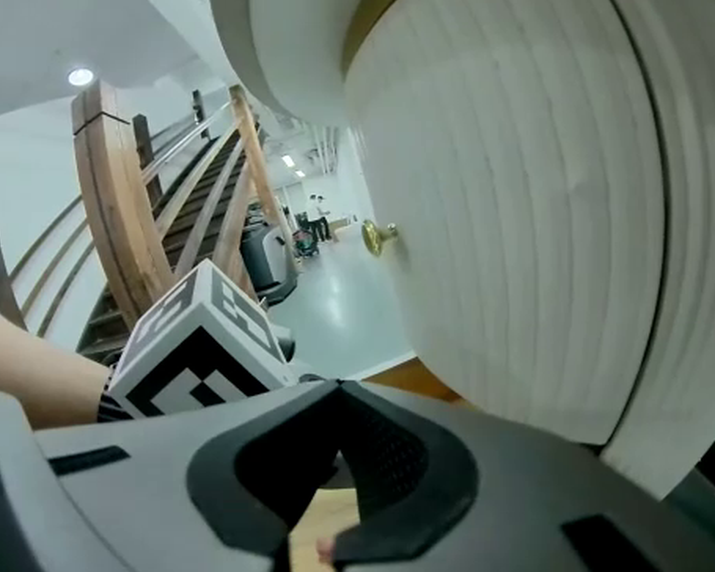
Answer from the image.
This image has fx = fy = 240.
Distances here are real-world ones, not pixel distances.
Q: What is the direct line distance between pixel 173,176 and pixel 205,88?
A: Roughly 11.4 ft.
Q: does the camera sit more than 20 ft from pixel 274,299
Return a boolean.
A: False
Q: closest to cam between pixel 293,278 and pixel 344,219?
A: That would be pixel 293,278.
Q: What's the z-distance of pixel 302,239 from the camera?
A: It's roughly 12.5 ft from the lens.
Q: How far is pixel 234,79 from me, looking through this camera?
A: That's 6.1 ft.
